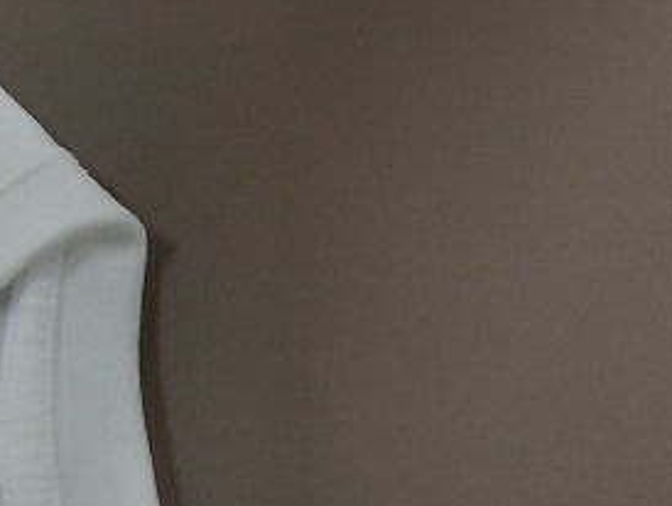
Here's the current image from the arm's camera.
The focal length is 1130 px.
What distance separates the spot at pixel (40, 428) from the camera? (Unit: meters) 0.214
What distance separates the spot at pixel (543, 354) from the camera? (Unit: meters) 0.208
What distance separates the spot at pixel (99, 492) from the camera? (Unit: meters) 0.206
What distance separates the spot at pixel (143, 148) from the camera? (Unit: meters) 0.252
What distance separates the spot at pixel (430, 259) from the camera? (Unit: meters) 0.224
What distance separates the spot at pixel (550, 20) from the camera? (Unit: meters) 0.251
